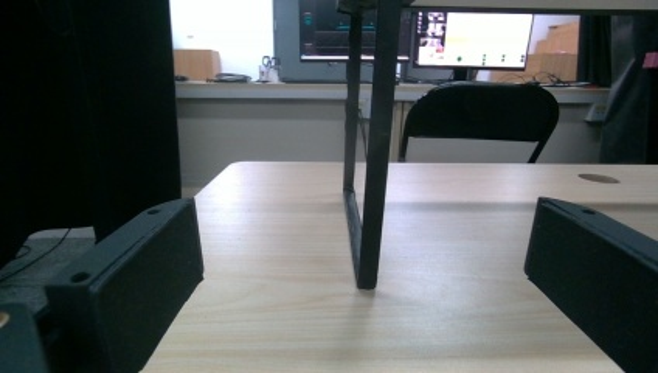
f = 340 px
Between the point at (x=405, y=320) and the point at (x=228, y=27), the nearer to the camera turns out to be the point at (x=405, y=320).
For the point at (x=244, y=16) versus the point at (x=554, y=145), closer to the camera is the point at (x=554, y=145).
From the lens, the point at (x=590, y=76) is about 1.83 m away.
